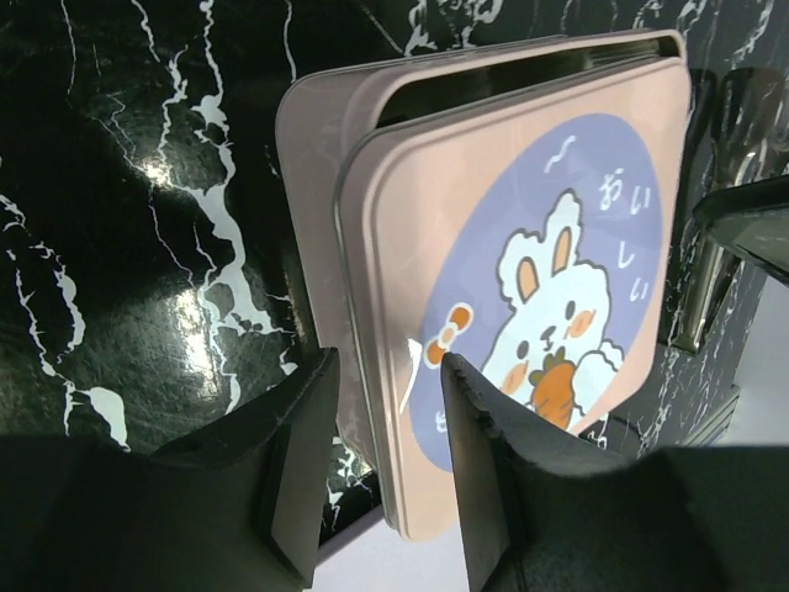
1. Is the cartoon rabbit at (551, 360) farther from the gripper's fingertips than 0.24 m, taking the shortest straight path? Reply YES or NO.
NO
2. What's the horizontal direction, as seen in this image, that the lid at (506, 222) should be moved to line up with the gripper?
left
3. Does 0.077 m of forward motion overshoot the lid at (506, 222), in terms of where the gripper's fingertips end up? Reply YES or NO.
YES
